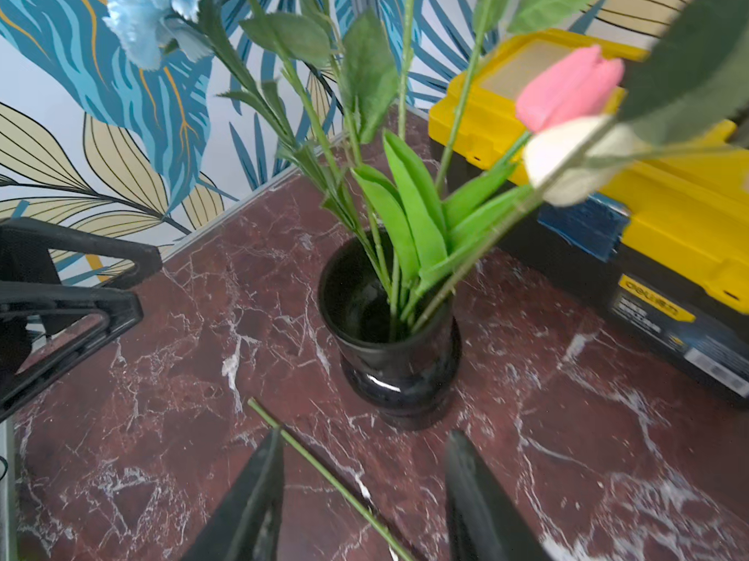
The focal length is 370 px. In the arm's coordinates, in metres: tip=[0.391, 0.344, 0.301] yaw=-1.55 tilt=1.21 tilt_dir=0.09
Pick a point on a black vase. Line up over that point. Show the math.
Black vase: pixel (401, 374)
Where the gripper would land: (422, 550)
Offset right in the image ≈ 0.001 m
Offset up in the image ≈ 0.082 m
Image right, in the arm's axes = (cos(yaw), sin(yaw)) = (cos(-1.55), sin(-1.55)) = (0.021, -1.000)
Image up, in the arm's axes = (-sin(yaw), cos(yaw)) = (1.000, 0.021)
Move = offset right * image right + offset up * image up = 0.001 * (0.021, -1.000) + 0.082 * (1.000, 0.021) = (0.082, 0.001) m
New position = tip + move = (0.391, 0.344) + (0.082, 0.001) = (0.473, 0.345) m
Distance to move = sqrt(0.082^2 + 0.001^2) = 0.082 m
Already lined up (within 0.02 m)? 0.082 >= 0.02, so no
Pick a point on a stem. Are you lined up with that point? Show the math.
Stem: pixel (397, 548)
Where the gripper would land: (422, 550)
Offset right in the image ≈ -0.020 m
Offset up in the image ≈ 0.001 m
Image right, in the arm's axes = (cos(yaw), sin(yaw)) = (cos(-1.55), sin(-1.55)) = (0.021, -1.000)
Image up, in the arm's axes = (-sin(yaw), cos(yaw)) = (1.000, 0.021)
Move = offset right * image right + offset up * image up = -0.020 * (0.021, -1.000) + 0.001 * (1.000, 0.021) = (0.001, 0.020) m
New position = tip + move = (0.391, 0.344) + (0.001, 0.020) = (0.392, 0.364) m
Distance to move = sqrt(0.001^2 + 0.020^2) = 0.02002 m
Lined up (within 0.02 m)? 0.02002 >= 0.02, so no
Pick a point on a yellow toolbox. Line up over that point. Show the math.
Yellow toolbox: pixel (733, 253)
Where the gripper would land: (422, 550)
Offset right in the image ≈ 0.218 m
Offset up in the image ≈ 0.126 m
Image right, in the arm's axes = (cos(yaw), sin(yaw)) = (cos(-1.55), sin(-1.55)) = (0.021, -1.000)
Image up, in the arm's axes = (-sin(yaw), cos(yaw)) = (1.000, 0.021)
Move = offset right * image right + offset up * image up = 0.218 * (0.021, -1.000) + 0.126 * (1.000, 0.021) = (0.131, -0.215) m
New position = tip + move = (0.391, 0.344) + (0.131, -0.215) = (0.522, 0.129) m
Distance to move = sqrt(0.131^2 + (-0.215)^2) = 0.252 m
Already lined up (within 0.02 m)? 0.252 >= 0.02, so no
